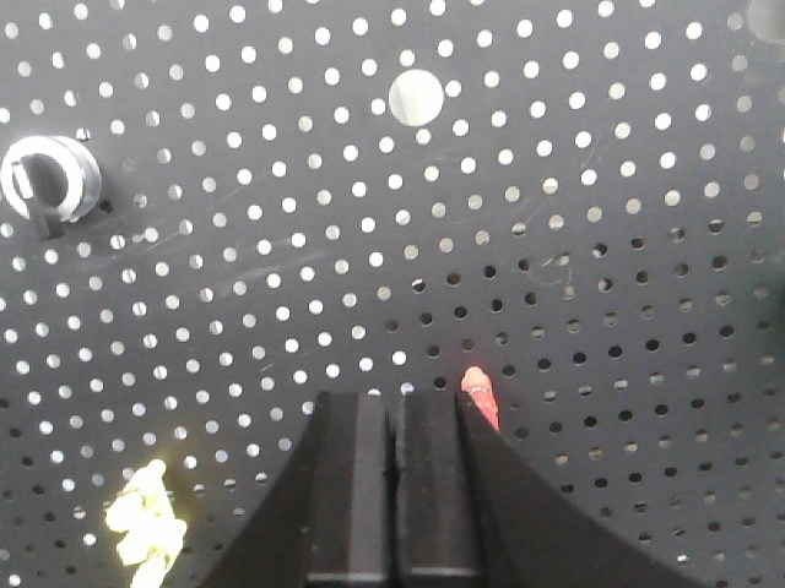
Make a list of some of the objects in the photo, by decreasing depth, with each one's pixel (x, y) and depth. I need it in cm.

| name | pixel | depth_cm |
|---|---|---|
| yellow object | [142, 511] | 28.0 |
| red plastic object | [475, 381] | 27.8 |
| round silver metal knob | [60, 173] | 26.2 |

